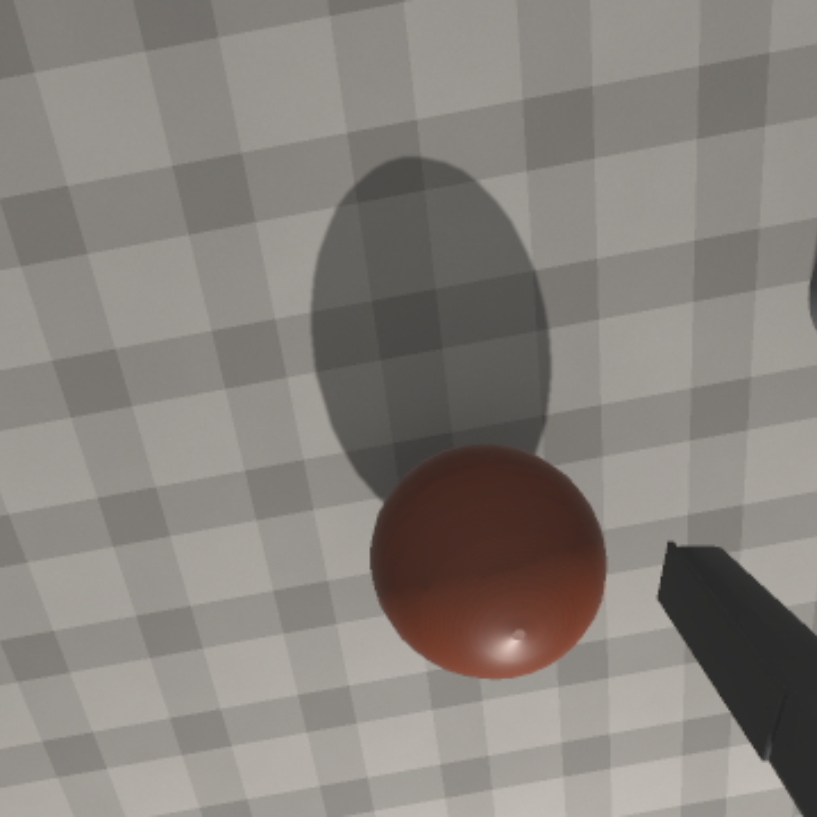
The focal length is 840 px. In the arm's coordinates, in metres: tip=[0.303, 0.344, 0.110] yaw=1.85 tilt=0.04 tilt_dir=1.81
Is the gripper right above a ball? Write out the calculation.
Ball: at (489, 561)
Spot straight below the gripper: (277, 347)
Offset right in the picture ≈ 0.040 m
Offset up in the picture ≈ -0.029 m
Picture right, in the arm's axes = (cos(yaw), sin(yaw)) = (cos(1.85), sin(1.85)) = (-0.276, 0.961)
Picture up, in the arm's axes = (-sin(yaw), cos(yaw)) = (-0.961, -0.276)
Move = offset right · picture right + offset up · picture up = 0.040 · (-0.276, 0.961) + (-0.029) · (-0.961, -0.276) = (0.017, 0.046) m
Target = tip + move = (0.303, 0.344) + (0.017, 0.046) = (0.320, 0.390) m
Length of the move = √(0.017² + 0.046²) = 0.049 m
Lined up (within 0.02 m)? 0.049 ≥ 0.02, so no
